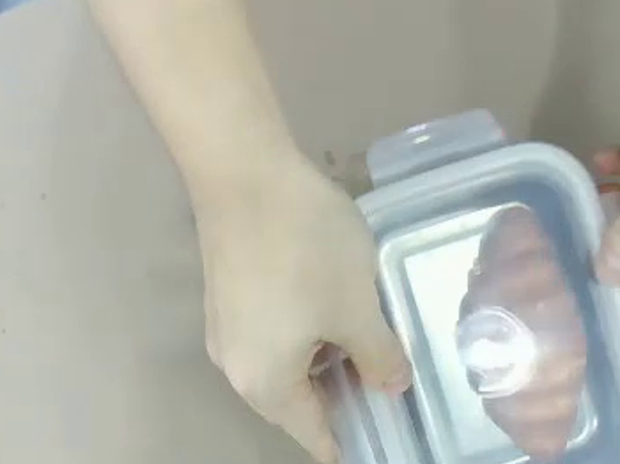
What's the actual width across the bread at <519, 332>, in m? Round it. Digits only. 0.07
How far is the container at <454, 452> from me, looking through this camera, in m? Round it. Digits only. 0.38
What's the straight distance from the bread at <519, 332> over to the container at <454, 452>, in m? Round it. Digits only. 0.09
